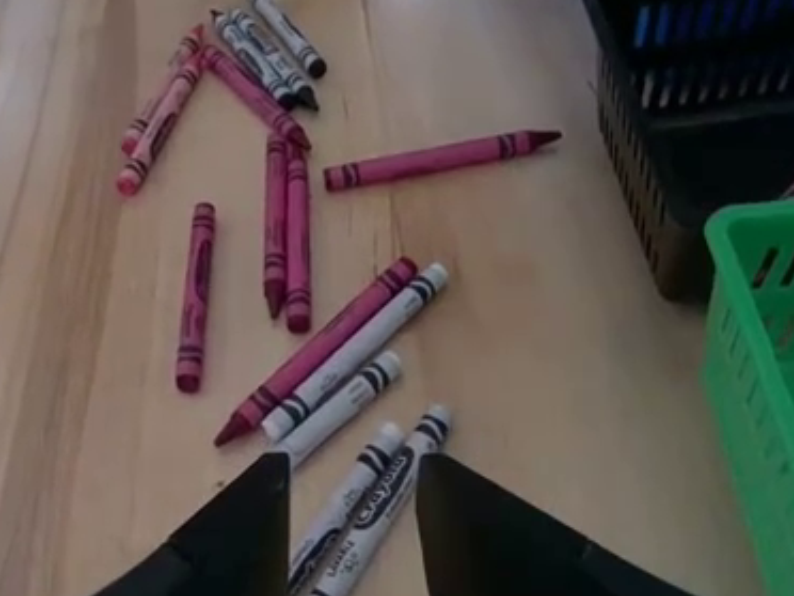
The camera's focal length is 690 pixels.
Input: One person says the white crayon located at <393, 488> is left of the pinkish crayon located at <513, 146> in the camera view; another says right. Which word did the correct person use: right or left?
Output: left
Input: Which way in the image would the white crayon located at <393, 488> need to slide to cover the pinkish crayon located at <513, 146>, left or right?
Output: right
